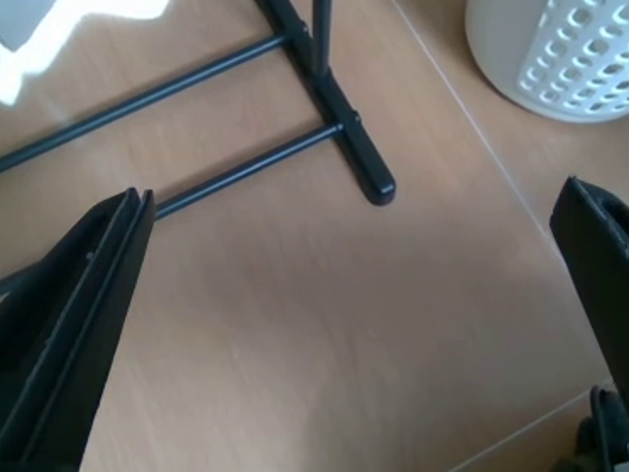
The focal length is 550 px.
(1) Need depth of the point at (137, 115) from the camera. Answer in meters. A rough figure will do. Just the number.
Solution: 0.78
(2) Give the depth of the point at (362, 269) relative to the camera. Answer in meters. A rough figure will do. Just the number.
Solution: 0.73
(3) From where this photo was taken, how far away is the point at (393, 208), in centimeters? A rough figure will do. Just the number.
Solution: 75
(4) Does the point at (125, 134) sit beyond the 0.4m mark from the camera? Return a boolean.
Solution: true
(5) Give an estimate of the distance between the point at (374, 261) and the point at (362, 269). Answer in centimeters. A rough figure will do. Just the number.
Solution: 2
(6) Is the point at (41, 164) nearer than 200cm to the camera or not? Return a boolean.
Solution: true
